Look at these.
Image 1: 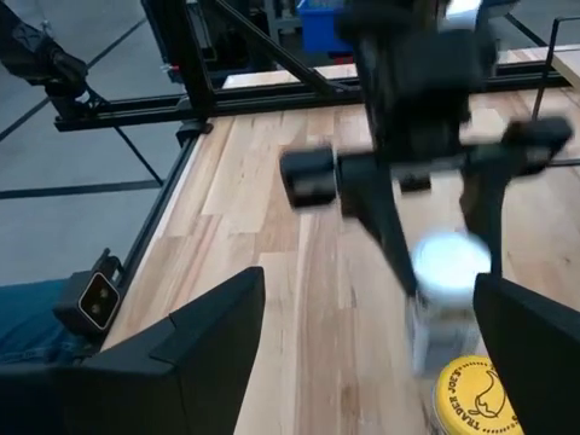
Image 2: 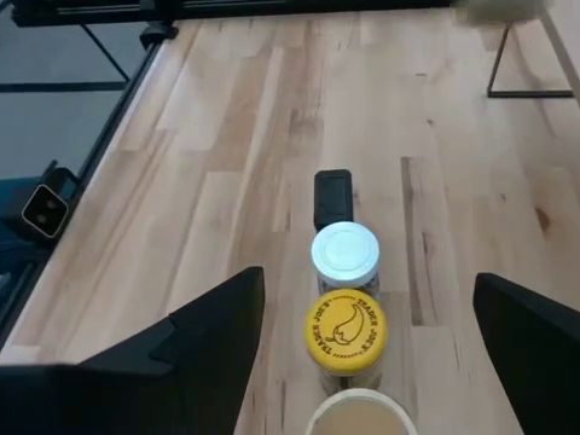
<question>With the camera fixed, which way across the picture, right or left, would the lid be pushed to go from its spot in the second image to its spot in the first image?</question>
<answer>right</answer>
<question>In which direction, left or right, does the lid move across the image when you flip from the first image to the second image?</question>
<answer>left</answer>
